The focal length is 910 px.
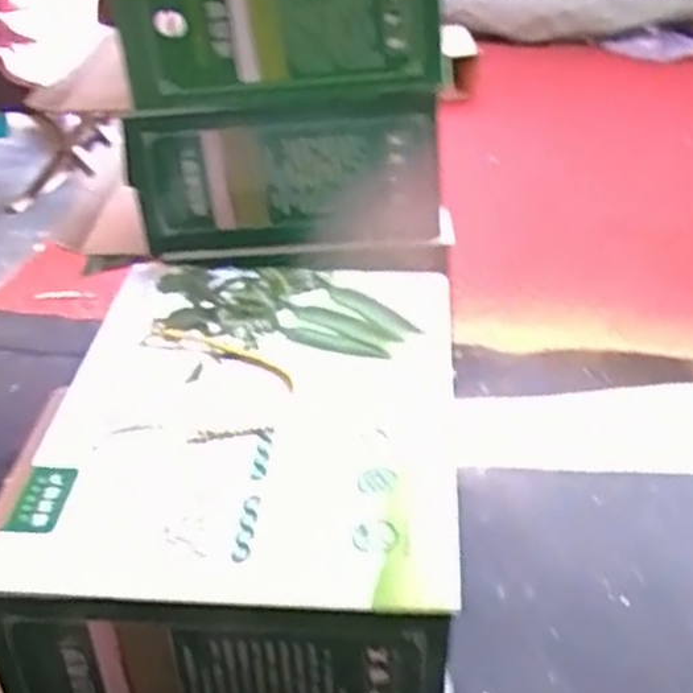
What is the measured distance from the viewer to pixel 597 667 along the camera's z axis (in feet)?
3.144

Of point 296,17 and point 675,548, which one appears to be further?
point 675,548

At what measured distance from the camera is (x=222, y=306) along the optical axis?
757 mm

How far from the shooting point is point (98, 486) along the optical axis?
23.01 inches

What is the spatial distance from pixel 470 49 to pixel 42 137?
117.1cm

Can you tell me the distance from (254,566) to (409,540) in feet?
0.302

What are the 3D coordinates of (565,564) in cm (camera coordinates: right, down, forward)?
(25.0, 24.8, 106.1)

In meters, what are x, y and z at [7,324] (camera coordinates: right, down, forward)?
(-0.573, -0.038, 1.518)

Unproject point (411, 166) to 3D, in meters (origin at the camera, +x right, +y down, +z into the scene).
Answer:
(0.057, -0.159, 0.795)

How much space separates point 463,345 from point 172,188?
695 millimetres

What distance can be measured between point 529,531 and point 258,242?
516 millimetres

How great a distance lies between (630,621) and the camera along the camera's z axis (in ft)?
3.311

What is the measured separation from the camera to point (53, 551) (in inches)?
21.26

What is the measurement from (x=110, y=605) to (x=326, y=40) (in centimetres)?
48.9

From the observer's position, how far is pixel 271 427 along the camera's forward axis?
626mm

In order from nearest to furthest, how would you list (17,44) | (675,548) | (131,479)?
(131,479) < (675,548) < (17,44)

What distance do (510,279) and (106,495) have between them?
1.208 metres

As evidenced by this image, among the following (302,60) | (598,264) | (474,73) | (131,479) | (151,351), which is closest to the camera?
(131,479)

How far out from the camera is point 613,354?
1.381 meters

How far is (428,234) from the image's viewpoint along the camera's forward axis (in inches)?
32.34

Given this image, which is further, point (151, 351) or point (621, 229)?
point (621, 229)

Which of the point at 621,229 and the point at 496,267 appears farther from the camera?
the point at 621,229

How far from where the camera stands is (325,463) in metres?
0.597
